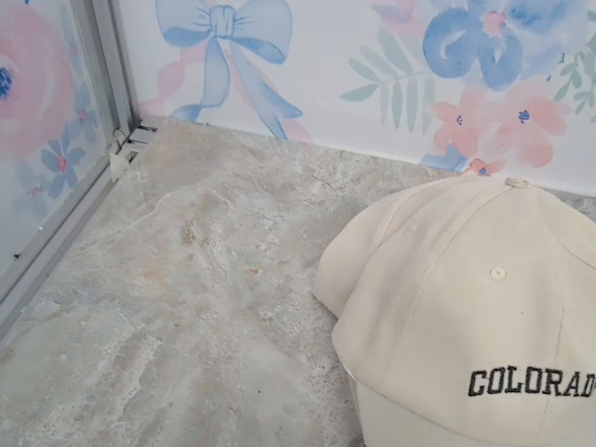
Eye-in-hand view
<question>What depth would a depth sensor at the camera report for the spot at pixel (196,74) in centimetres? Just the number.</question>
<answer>55.5</answer>
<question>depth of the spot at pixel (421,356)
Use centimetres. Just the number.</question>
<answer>26.7</answer>
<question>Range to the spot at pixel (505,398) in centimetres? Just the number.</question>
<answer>24.8</answer>
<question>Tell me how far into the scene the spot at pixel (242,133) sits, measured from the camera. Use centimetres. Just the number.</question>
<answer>54.5</answer>
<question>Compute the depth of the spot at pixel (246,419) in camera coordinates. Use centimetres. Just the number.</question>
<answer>30.1</answer>
